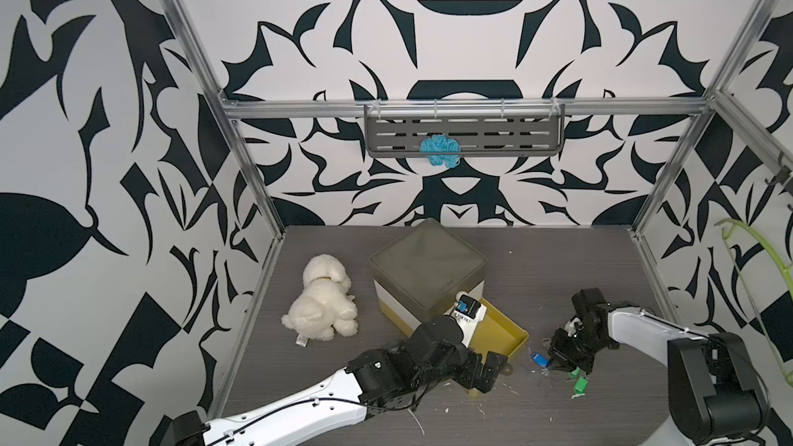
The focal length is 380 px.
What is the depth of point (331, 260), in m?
1.014
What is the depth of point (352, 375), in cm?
51.2
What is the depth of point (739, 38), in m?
0.828
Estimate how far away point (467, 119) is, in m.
0.957
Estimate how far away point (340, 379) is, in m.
0.509
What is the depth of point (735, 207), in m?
0.879
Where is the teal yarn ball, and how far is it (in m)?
(437, 142), 0.927 m
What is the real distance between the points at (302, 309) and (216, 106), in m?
0.534
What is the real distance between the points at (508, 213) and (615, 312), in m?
0.617
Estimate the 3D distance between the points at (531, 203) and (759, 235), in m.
0.590
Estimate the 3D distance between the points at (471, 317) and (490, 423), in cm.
34.8
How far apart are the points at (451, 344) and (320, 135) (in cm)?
74.8
